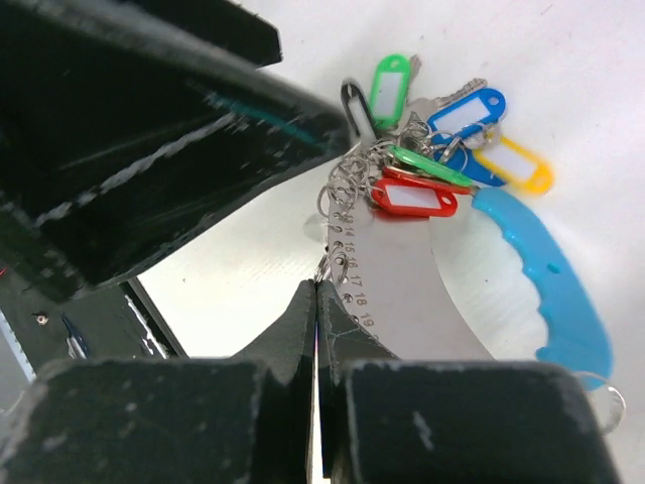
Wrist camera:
How wide is the yellow-tagged key near <509, 160> where the fingers would close on it?
20 millimeters.
please estimate depth for the yellow-tagged key near <509, 160>
227 millimeters.
Distance from the green-tagged key near <404, 155> to the yellow-tagged key near <509, 160>?
67 millimeters.
Estimate the physical length of the yellow-tagged key near <509, 160> from the picture.
43 millimeters.
